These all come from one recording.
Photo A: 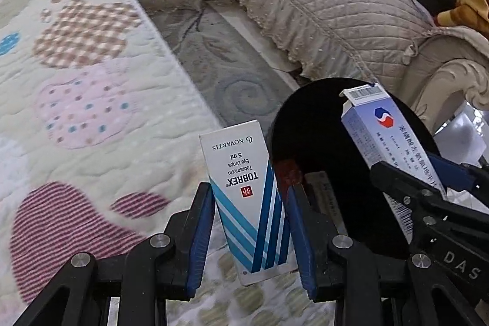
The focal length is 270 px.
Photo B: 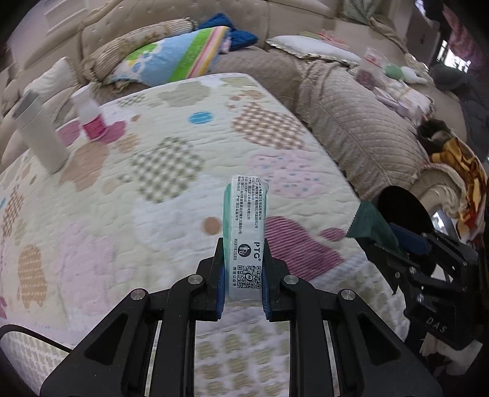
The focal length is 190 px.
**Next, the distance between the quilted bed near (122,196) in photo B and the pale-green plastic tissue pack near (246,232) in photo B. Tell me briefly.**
My estimate is 19.9cm.

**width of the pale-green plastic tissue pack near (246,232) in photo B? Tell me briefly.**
2.1cm

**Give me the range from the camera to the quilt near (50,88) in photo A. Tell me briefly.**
Close to 19.6cm.

